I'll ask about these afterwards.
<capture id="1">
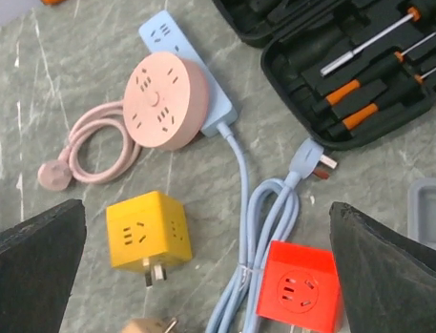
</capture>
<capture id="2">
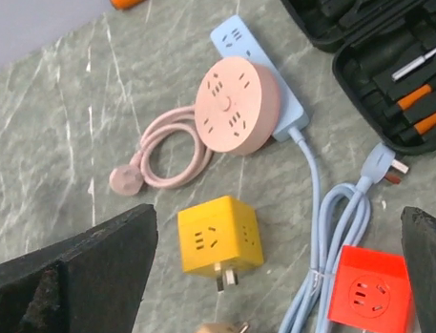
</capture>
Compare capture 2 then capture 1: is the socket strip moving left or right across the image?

left

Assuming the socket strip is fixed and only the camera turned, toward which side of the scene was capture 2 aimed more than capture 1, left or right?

left

